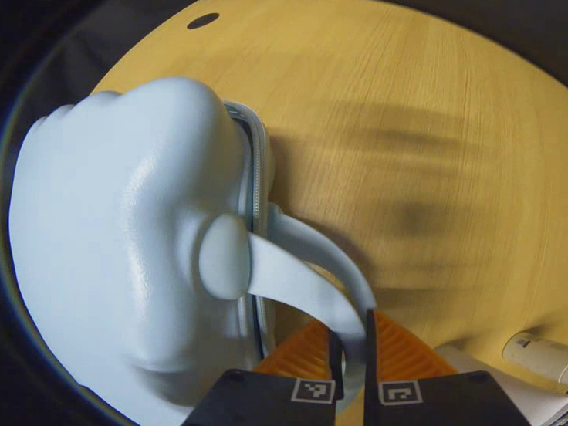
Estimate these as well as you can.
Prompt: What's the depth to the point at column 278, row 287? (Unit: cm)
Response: ~11.1 centimetres

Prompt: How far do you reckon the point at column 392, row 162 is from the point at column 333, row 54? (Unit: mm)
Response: ~175 millimetres

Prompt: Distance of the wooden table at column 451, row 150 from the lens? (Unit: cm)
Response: ~20.0 centimetres

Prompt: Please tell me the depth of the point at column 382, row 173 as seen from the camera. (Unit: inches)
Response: ~8.3 inches

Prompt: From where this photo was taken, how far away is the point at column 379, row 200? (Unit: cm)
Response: ~21.0 centimetres

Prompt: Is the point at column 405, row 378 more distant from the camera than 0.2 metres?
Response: no

